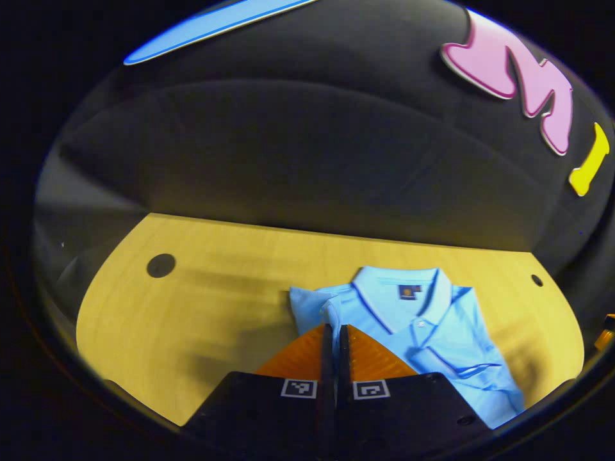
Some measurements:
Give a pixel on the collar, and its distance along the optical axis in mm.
(403, 291), 262 mm
